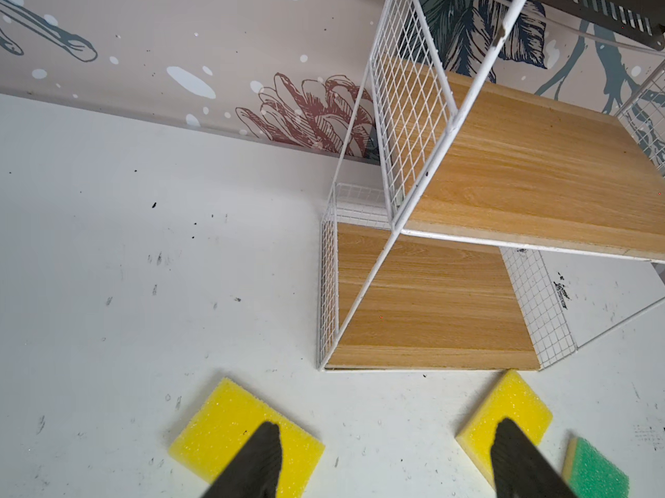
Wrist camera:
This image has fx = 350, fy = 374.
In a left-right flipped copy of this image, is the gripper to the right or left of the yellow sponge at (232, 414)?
Left.

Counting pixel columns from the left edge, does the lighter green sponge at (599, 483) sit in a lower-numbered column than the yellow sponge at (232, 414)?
No.

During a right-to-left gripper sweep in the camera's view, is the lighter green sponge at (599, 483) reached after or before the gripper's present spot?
Before.

